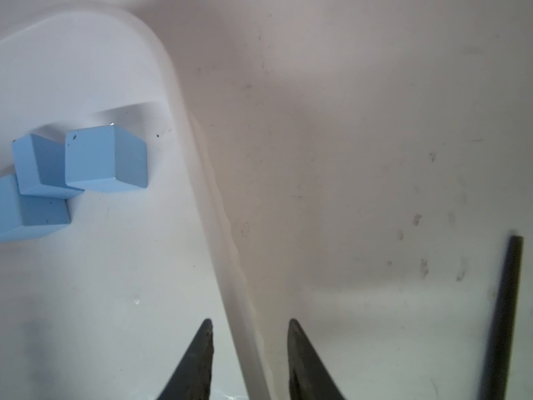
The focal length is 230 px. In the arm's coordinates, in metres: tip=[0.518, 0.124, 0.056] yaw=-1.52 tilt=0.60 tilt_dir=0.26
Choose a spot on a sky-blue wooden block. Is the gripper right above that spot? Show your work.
Sky-blue wooden block: at (38, 153)
Spot straight below the gripper: (260, 301)
Error right in the picture ≈ -0.125 m
Error up in the picture ≈ 0.079 m
Picture right, in the arm's axes = (cos(yaw), sin(yaw)) = (cos(-1.52), sin(-1.52)) = (0.051, -0.999)
Picture up, in the arm's axes = (-sin(yaw), cos(yaw)) = (0.999, 0.051)
Move = error right * picture right + error up * picture up = -0.125 * (0.051, -0.999) + 0.079 * (0.999, 0.051) = (0.073, 0.129) m
Goal = tip + move = (0.518, 0.124) + (0.073, 0.129) = (0.591, 0.253) m
Length of the move = sqrt(0.073^2 + 0.129^2) = 0.148 m
Lined up (within 0.02 m)? 0.148 >= 0.02, so no
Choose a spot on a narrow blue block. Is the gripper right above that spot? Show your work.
Narrow blue block: at (105, 153)
Spot straight below the gripper: (260, 301)
Error right in the picture ≈ -0.080 m
Error up in the picture ≈ 0.077 m
Picture right, in the arm's axes = (cos(yaw), sin(yaw)) = (cos(-1.52), sin(-1.52)) = (0.051, -0.999)
Picture up, in the arm's axes = (-sin(yaw), cos(yaw)) = (0.999, 0.051)
Move = error right * picture right + error up * picture up = -0.080 * (0.051, -0.999) + 0.077 * (0.999, 0.051) = (0.073, 0.084) m
Goal = tip + move = (0.518, 0.124) + (0.073, 0.084) = (0.591, 0.208) m
Length of the move = sqrt(0.073^2 + 0.084^2) = 0.111 m
Lined up (within 0.02 m)? 0.111 >= 0.02, so no
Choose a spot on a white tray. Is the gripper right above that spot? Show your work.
White tray: at (65, 318)
Spot straight below the gripper: (260, 301)
Error right in the picture ≈ -0.129 m
Error up in the picture ≈ -0.015 m
Picture right, in the arm's axes = (cos(yaw), sin(yaw)) = (cos(-1.52), sin(-1.52)) = (0.051, -0.999)
Picture up, in the arm's axes = (-sin(yaw), cos(yaw)) = (0.999, 0.051)
Move = error right * picture right + error up * picture up = -0.129 * (0.051, -0.999) + (-0.015) * (0.999, 0.051) = (-0.022, 0.128) m
Goal = tip + move = (0.518, 0.124) + (-0.022, 0.128) = (0.496, 0.252) m
Length of the move = sqrt((-0.022)^2 + 0.128^2) = 0.130 m
Lined up (within 0.02 m)? 0.130 >= 0.02, so no
